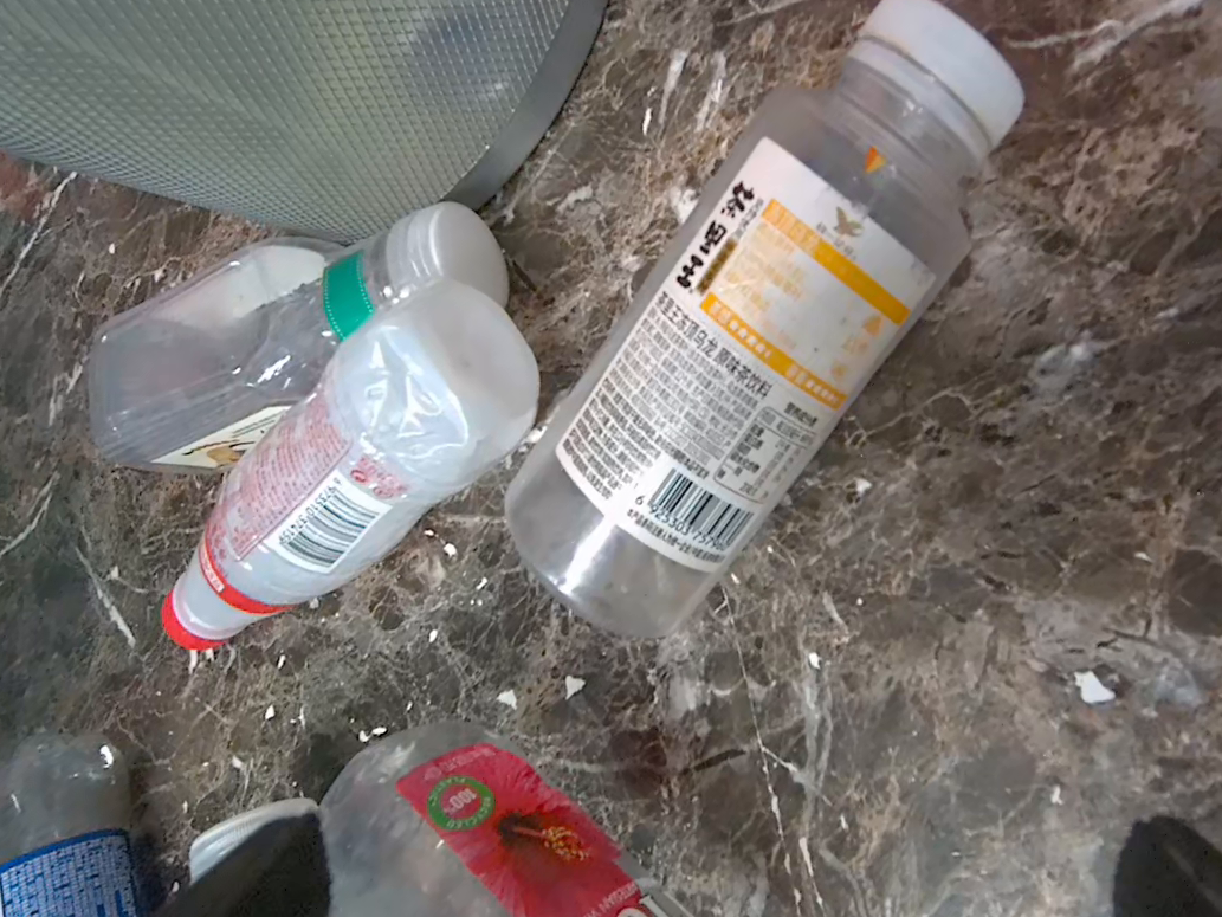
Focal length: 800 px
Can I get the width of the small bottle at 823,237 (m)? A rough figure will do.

0.05 m

